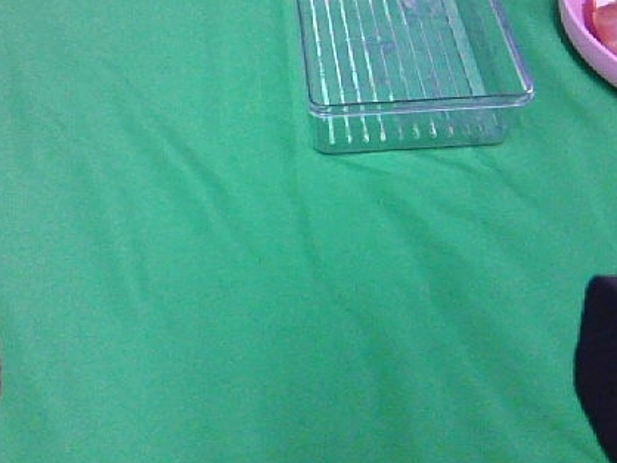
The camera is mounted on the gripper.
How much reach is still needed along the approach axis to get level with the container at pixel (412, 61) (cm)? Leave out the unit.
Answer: 39.4
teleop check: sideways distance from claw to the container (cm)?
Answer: 9.4 to the right
